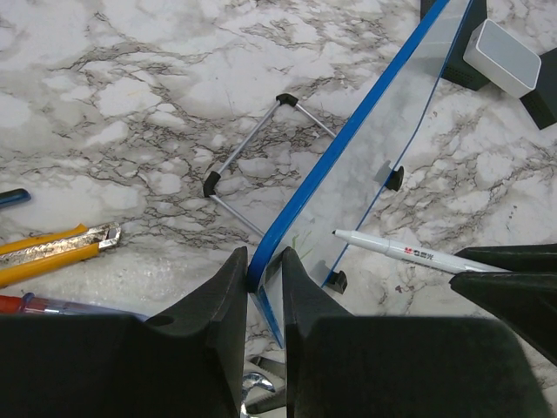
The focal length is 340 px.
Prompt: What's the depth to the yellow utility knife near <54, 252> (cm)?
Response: It's 27.6 centimetres away.

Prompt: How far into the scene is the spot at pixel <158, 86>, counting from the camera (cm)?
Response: 34.9 centimetres.

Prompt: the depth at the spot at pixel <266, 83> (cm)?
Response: The depth is 38.9 centimetres.

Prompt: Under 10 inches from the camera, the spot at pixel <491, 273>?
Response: yes

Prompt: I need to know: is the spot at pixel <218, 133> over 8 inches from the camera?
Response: yes

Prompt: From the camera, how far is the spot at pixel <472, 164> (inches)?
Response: Roughly 17.9 inches from the viewpoint.

